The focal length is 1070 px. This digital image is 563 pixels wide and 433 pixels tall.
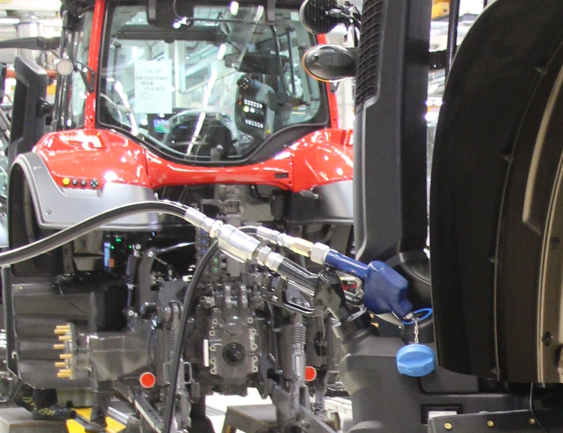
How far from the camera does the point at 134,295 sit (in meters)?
5.33

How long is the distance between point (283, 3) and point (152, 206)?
2.58 metres

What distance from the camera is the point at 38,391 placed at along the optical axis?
6.12m

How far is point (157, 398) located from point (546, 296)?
334 cm

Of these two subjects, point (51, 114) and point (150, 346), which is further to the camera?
point (51, 114)

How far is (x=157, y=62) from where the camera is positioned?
18.0 ft

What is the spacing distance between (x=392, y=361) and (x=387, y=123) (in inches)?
21.6

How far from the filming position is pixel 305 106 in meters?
5.65

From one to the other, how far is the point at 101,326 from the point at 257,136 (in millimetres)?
1260

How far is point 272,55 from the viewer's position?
5.62m

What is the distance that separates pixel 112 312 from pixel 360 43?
324 cm

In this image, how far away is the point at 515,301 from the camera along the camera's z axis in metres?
2.07

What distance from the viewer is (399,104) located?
245 centimetres

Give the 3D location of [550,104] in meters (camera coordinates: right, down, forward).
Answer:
(0.48, -0.20, 1.93)

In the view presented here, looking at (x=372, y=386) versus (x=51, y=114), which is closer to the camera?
(x=372, y=386)

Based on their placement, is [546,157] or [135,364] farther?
[135,364]

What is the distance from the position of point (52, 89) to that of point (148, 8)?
6.40 meters

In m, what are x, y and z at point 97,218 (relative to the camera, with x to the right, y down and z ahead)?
(-0.60, 0.01, 3.46)

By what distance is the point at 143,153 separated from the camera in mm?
5185

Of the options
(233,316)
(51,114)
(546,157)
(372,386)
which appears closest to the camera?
(546,157)

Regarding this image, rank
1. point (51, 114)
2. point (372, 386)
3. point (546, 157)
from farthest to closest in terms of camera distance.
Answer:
point (51, 114) > point (372, 386) > point (546, 157)

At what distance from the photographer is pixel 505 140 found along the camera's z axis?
200cm

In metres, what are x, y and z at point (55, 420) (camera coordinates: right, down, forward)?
(-1.26, 1.14, 5.89)
